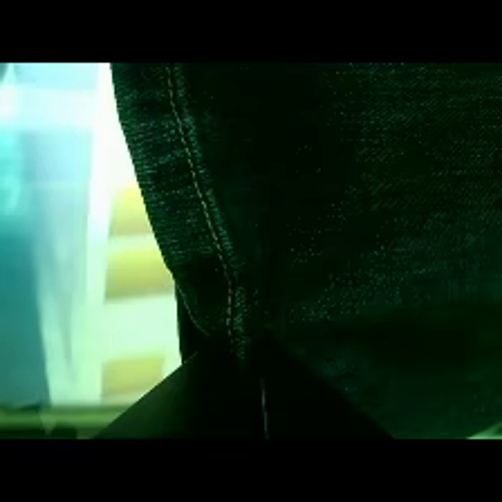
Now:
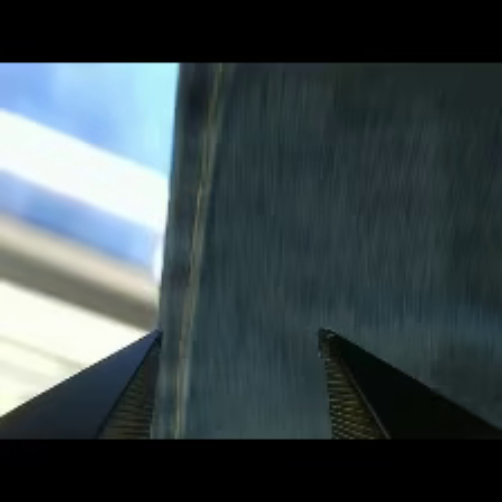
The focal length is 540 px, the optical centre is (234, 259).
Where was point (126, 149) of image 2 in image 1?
out of view
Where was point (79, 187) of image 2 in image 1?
out of view
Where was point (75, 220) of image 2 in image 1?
out of view
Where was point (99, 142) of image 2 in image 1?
out of view
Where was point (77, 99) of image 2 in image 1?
out of view
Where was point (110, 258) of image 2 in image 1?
out of view
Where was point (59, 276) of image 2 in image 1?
out of view
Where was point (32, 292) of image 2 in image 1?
out of view
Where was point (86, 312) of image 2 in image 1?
out of view
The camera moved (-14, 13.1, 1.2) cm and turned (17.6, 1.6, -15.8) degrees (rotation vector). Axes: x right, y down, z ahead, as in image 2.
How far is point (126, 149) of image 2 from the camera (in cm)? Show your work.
In image 1: out of view, so can't triangulate
Estimated depth ≈ 23.2 cm
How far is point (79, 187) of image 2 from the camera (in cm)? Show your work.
In image 1: out of view, so can't triangulate
Estimated depth ≈ 24.0 cm
